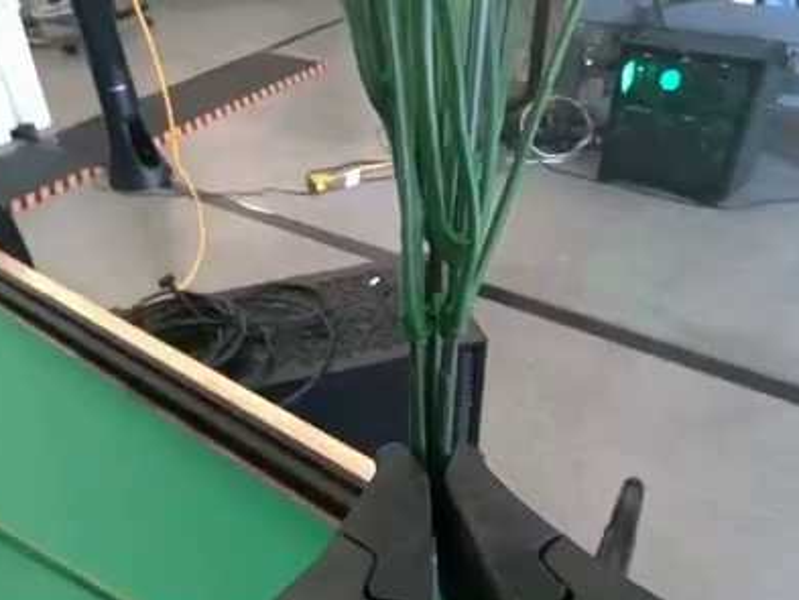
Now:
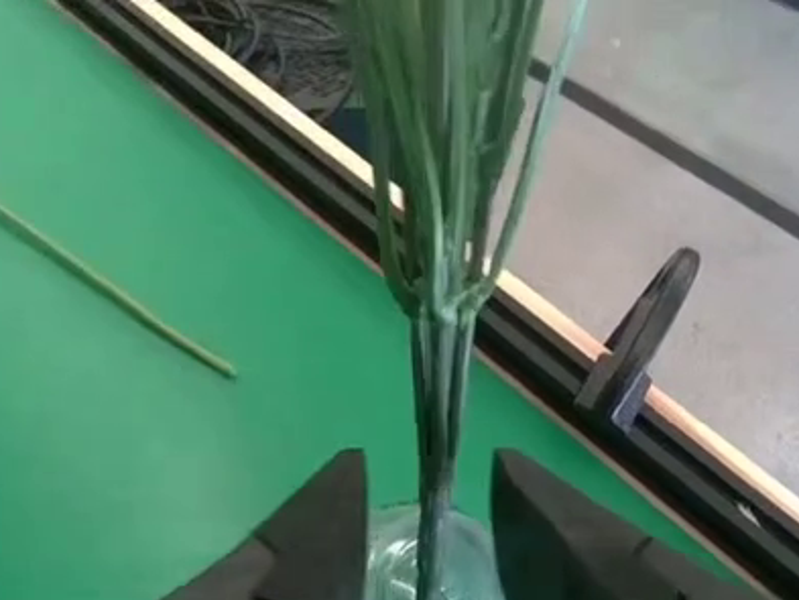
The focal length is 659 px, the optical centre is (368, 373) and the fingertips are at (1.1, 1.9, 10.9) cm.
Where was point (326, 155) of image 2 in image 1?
[316, 454]
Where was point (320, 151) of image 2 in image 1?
[312, 452]
